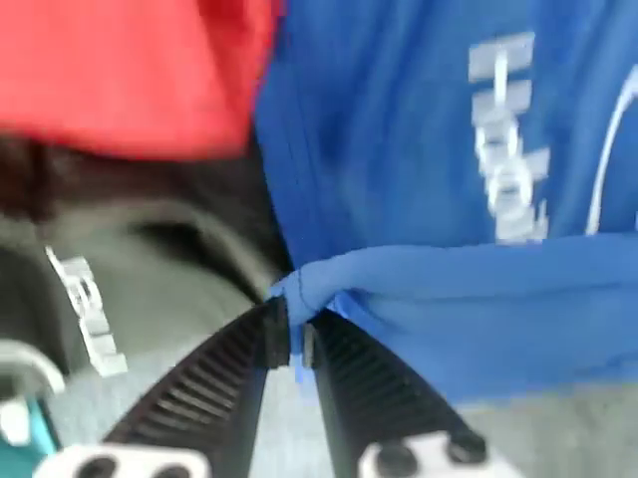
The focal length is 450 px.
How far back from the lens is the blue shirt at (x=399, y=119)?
5.5 in.

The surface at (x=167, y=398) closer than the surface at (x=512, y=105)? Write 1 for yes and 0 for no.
1

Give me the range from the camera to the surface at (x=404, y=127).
5.5 in.

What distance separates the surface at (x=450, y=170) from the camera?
5.7 in.

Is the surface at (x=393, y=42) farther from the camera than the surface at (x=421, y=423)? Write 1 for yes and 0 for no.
1

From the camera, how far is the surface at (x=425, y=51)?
5.2 in.

